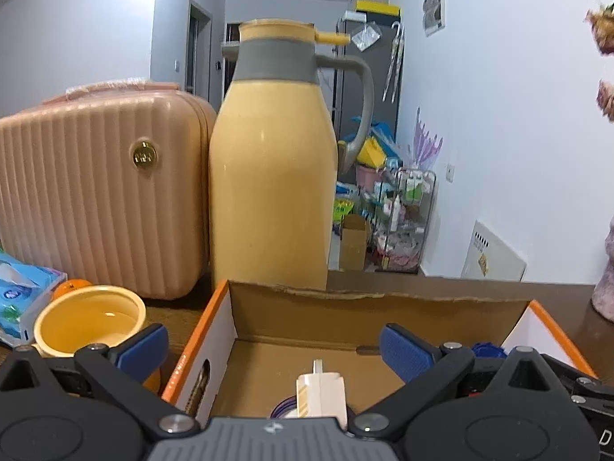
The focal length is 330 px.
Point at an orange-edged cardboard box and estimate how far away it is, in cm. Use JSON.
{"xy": [383, 303], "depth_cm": 29.5}
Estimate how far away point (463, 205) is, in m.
1.416
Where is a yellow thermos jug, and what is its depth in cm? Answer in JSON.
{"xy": [274, 182], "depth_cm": 30.9}
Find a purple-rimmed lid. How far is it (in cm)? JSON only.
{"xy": [282, 411], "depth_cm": 23.6}
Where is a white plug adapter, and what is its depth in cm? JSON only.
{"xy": [321, 395], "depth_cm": 20.5}
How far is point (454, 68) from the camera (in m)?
1.442
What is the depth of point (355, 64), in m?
0.297
